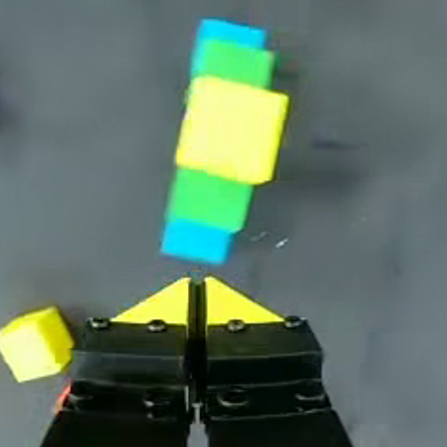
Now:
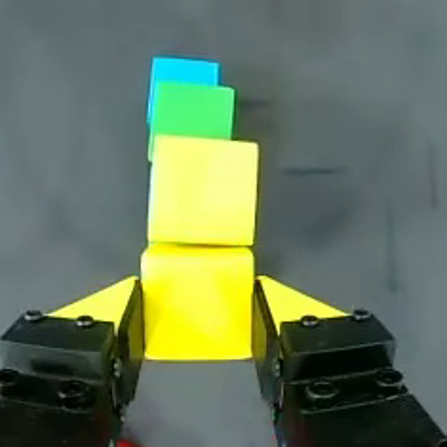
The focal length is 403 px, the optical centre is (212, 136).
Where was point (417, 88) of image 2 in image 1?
[444, 89]
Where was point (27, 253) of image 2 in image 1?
[60, 180]
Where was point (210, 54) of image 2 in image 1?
[254, 23]
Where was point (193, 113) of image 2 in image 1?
[230, 74]
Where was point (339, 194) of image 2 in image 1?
[354, 173]
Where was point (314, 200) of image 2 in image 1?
[331, 174]
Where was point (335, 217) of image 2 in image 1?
[347, 194]
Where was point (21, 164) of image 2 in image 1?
[69, 99]
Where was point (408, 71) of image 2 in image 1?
[437, 72]
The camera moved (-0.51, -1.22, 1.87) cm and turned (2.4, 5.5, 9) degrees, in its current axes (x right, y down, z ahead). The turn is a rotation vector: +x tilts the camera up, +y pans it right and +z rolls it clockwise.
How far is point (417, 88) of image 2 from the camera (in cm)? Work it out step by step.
In image 1: (444, 89)
Lens distortion: too large to triangulate
Depth by eye ≈ 22.3 cm
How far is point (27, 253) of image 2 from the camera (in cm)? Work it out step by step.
In image 1: (60, 180)
Lens distortion: too large to triangulate
Depth by eye ≈ 18.6 cm
